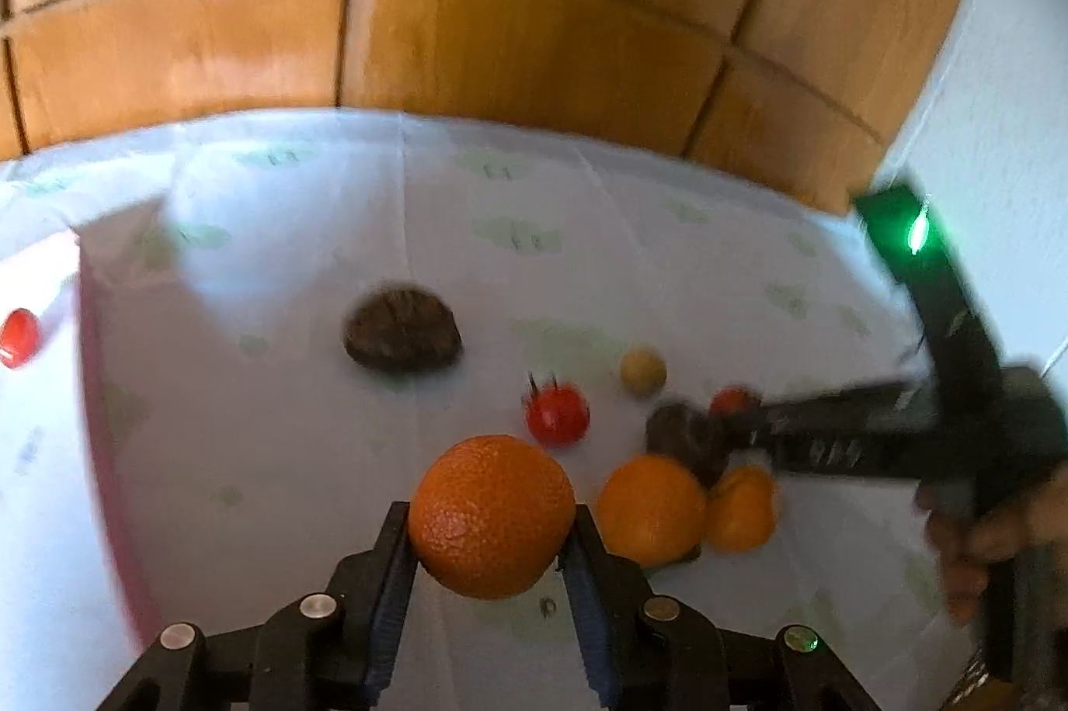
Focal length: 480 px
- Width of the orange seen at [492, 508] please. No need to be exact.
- 34 millimeters
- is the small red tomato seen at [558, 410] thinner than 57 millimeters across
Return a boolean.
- true
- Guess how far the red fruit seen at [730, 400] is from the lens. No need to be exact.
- 217 millimeters
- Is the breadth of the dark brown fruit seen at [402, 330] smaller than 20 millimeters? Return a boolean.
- false
